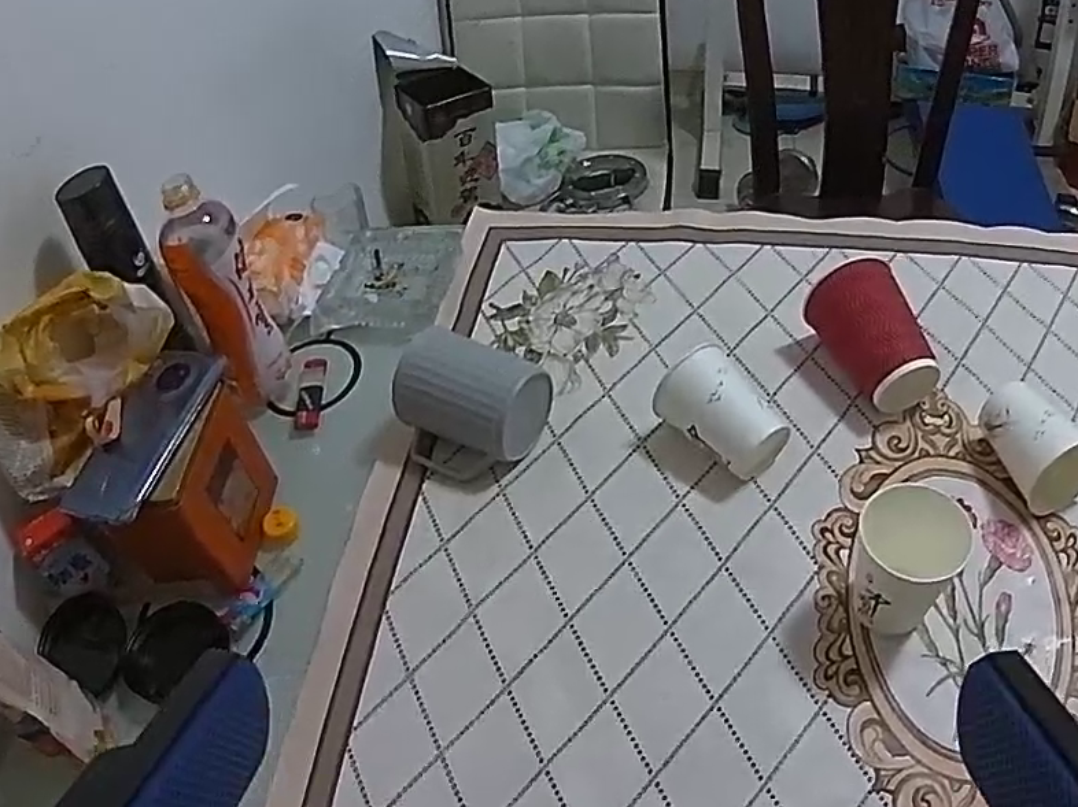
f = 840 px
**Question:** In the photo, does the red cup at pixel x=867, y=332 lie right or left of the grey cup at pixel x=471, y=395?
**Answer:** Right

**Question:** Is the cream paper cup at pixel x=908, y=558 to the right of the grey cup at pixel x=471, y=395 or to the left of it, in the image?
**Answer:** Right

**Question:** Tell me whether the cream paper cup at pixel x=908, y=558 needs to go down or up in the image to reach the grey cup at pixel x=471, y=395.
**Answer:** Up

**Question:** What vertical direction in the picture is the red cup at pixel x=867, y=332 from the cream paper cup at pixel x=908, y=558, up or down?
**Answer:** Up

